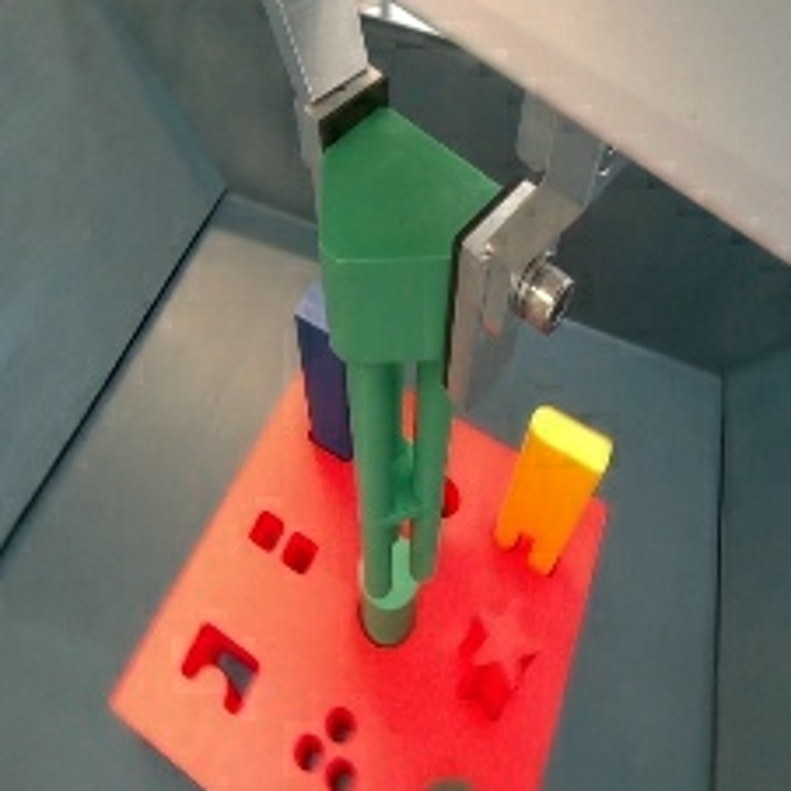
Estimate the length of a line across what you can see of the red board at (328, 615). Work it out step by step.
Real size ≈ 23.0 cm
Edge pixels: (200, 544), (552, 739)
Size in pixels = √((552 - 200)² + (739 - 544)²) = 402 px
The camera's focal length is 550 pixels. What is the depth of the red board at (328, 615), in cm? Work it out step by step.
Distance = focal length × real size / size in pixels = 550 × 23.0 / 402 = 31.5 cm
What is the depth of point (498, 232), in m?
0.111
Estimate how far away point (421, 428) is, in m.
0.179
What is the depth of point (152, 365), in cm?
46.9
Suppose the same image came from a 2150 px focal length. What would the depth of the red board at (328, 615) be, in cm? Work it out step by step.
Distance = focal length × real size / size in pixels = 2150 × 23.0 / 402 = 123.0 cm
